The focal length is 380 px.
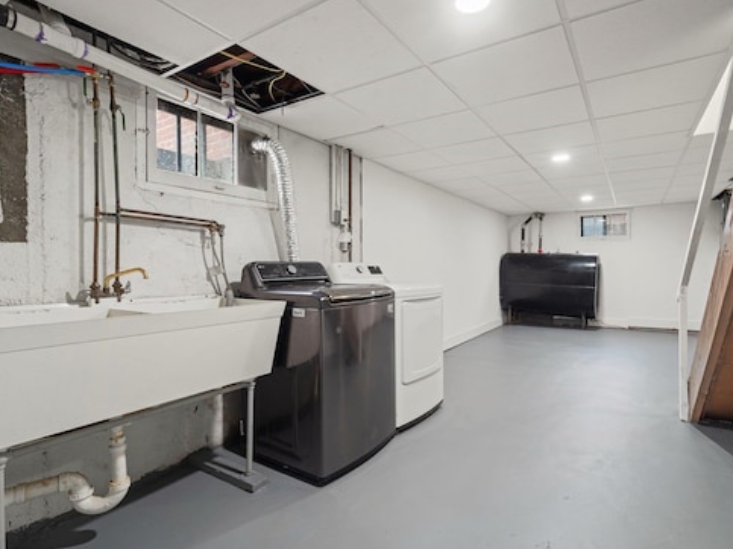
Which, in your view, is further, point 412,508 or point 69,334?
point 412,508

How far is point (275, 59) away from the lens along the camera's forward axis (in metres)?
1.91

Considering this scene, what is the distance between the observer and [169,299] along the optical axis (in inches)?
84.5

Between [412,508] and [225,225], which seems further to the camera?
[225,225]

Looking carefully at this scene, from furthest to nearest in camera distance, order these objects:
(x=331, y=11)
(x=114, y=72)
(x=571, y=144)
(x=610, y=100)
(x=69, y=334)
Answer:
(x=571, y=144)
(x=610, y=100)
(x=114, y=72)
(x=331, y=11)
(x=69, y=334)

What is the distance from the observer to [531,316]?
739 centimetres

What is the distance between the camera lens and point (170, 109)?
2254mm

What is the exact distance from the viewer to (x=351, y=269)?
2.96m

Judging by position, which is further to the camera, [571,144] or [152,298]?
[571,144]

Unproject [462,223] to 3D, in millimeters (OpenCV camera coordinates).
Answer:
(1462, -774, 5668)

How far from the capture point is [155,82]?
1958mm

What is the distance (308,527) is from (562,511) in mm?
1150

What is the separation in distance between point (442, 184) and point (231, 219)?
296 centimetres

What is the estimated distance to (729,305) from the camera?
1.77 meters

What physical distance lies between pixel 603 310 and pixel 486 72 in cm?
623

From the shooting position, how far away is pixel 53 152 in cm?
179

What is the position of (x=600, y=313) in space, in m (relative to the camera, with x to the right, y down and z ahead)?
(4.27, 0.70, 6.72)

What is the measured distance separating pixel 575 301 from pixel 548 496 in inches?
205

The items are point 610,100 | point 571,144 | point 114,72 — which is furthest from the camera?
point 571,144

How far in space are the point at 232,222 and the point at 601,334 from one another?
5.92 metres

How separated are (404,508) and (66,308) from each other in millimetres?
1777

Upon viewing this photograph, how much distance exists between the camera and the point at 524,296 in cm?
675

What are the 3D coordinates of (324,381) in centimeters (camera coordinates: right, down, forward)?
(-22, 56, 202)
